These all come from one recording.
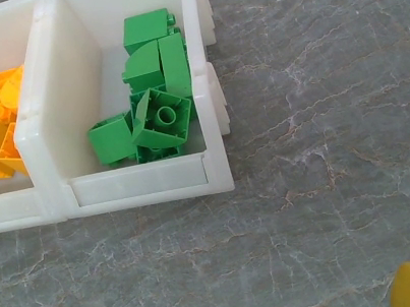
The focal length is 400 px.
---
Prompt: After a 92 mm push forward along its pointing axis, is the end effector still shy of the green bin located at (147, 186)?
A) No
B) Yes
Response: B

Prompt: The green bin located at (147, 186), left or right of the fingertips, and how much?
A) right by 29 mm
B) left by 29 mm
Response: B

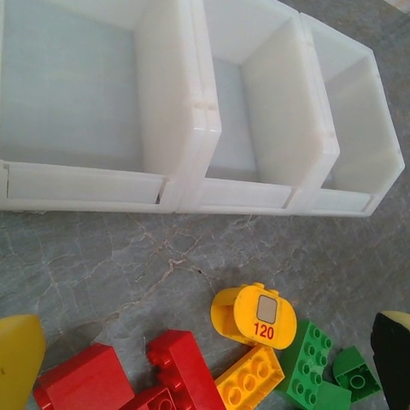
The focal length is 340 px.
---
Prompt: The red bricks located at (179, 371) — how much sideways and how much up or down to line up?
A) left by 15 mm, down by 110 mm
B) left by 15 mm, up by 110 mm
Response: A

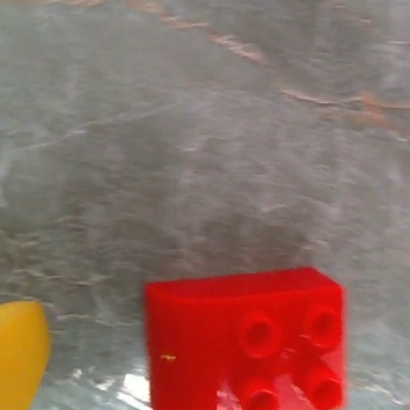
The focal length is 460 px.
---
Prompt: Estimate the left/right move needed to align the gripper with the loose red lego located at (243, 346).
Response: left by 5 mm

